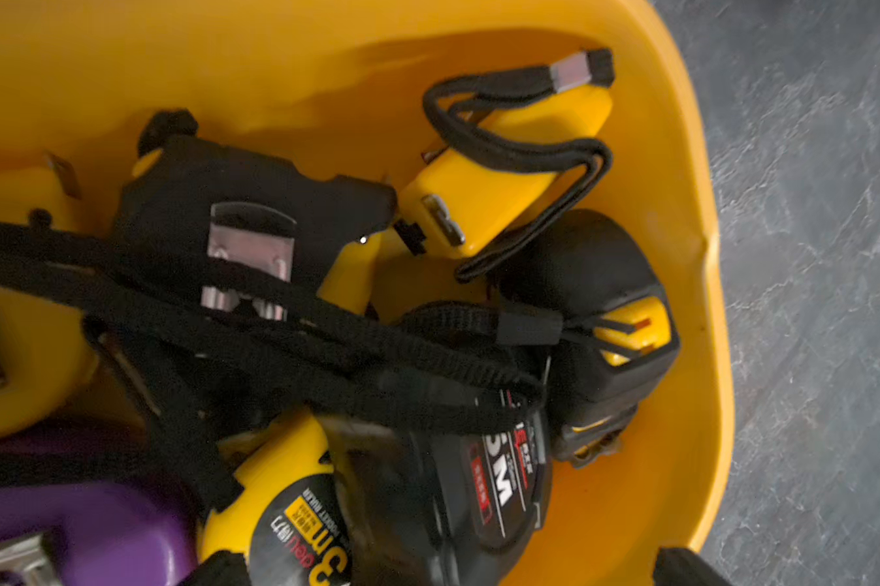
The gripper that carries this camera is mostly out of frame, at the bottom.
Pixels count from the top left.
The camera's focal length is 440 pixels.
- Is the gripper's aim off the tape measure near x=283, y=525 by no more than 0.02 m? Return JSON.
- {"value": false}
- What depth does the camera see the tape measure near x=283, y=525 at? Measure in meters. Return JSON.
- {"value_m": 0.118}
